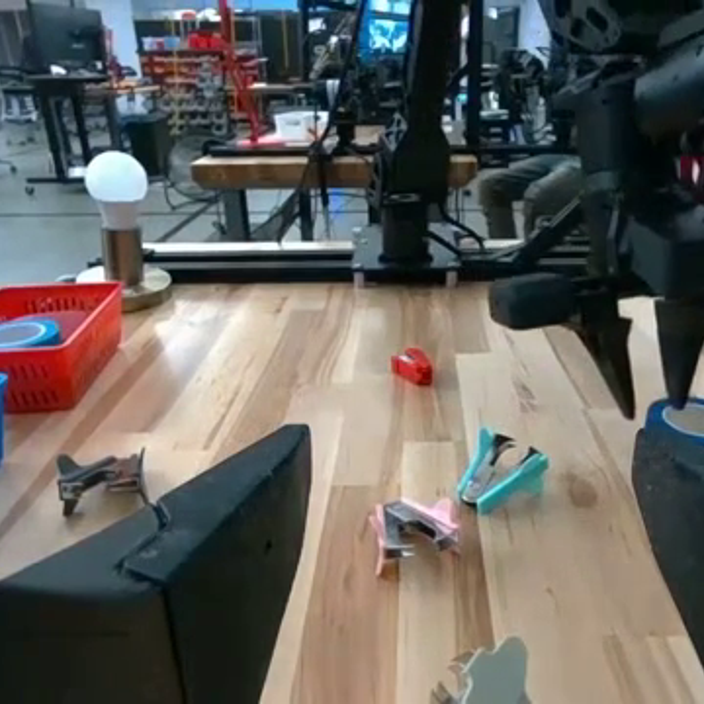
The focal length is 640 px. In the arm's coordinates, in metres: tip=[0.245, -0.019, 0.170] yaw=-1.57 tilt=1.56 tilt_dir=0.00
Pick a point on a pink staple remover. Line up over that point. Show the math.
Pink staple remover: at (399, 517)
Going straight down, the gripper lands: below the picture
Gap right in the picture ~ -0.021 m
Gap up in the picture ~ 0.199 m
Picture right, in the arm's axes = (cos(yaw), sin(yaw)) = (cos(-1.57), sin(-1.57)) = (0.001, -1.000)
Picture up, in the arm's axes = (-sin(yaw), cos(yaw)) = (1.000, 0.001)
Move = gap right * picture right + gap up * picture up = -0.021 * (0.001, -1.000) + 0.199 * (1.000, 0.001) = (0.199, 0.021) m
Target = tip + move = (0.245, -0.019) + (0.199, 0.021) = (0.444, 0.002) m
Length of the move = sqrt(0.199**2 + 0.021**2) = 0.200 m
Lined up to begin with (within 0.02 m)? 0.200 >= 0.02, so no
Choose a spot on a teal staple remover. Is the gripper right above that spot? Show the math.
Teal staple remover: at (485, 487)
Going straight down, the gripper lands: below the picture
Gap right in the picture ~ 0.030 m
Gap up in the picture ~ 0.236 m
Picture right, in the arm's axes = (cos(yaw), sin(yaw)) = (cos(-1.57), sin(-1.57)) = (0.001, -1.000)
Picture up, in the arm's axes = (-sin(yaw), cos(yaw)) = (1.000, 0.001)
Move = gap right * picture right + gap up * picture up = 0.030 * (0.001, -1.000) + 0.236 * (1.000, 0.001) = (0.236, -0.030) m
Target = tip + move = (0.245, -0.019) + (0.236, -0.030) = (0.481, -0.049) m
Length of the move = sqrt(0.236**2 + (-0.030)**2) = 0.238 m
Lined up (within 0.02 m)? 0.238 >= 0.02, so no
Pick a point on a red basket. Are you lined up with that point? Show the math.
Red basket: at (51, 372)
Going straight down, the gripper lands: below the picture
Gap right in the picture ~ -0.280 m
Gap up in the picture ~ 0.333 m
Picture right, in the arm's axes = (cos(yaw), sin(yaw)) = (cos(-1.57), sin(-1.57)) = (0.001, -1.000)
Picture up, in the arm's axes = (-sin(yaw), cos(yaw)) = (1.000, 0.001)
Move = gap right * picture right + gap up * picture up = -0.280 * (0.001, -1.000) + 0.333 * (1.000, 0.001) = (0.333, 0.280) m
Target = tip + move = (0.245, -0.019) + (0.333, 0.280) = (0.578, 0.261) m
Length of the move = sqrt(0.333**2 + 0.280**2) = 0.435 m
Lined up (within 0.02 m)? 0.435 >= 0.02, so no
